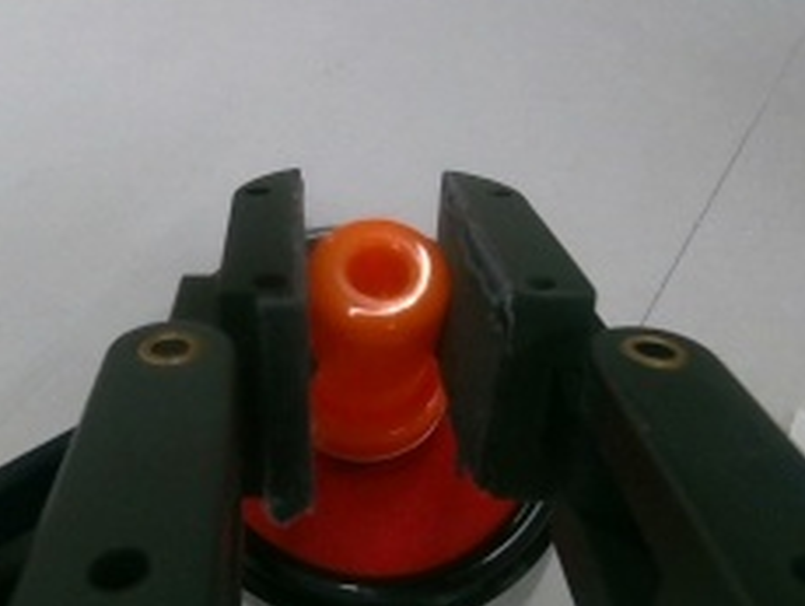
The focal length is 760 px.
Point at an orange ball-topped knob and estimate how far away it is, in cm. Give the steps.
Position in the image: (376, 267)
Edge pixels: (379, 222), (379, 457)
Size in the image = 457 − 222 = 235 px
True size ≈ 3.2 cm
Depth = focal length × true size / size in the image = 760 × 3.2 / 235 = 10.3 cm
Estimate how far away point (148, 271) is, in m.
0.144
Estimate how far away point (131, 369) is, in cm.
7.1
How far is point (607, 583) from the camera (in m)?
0.069
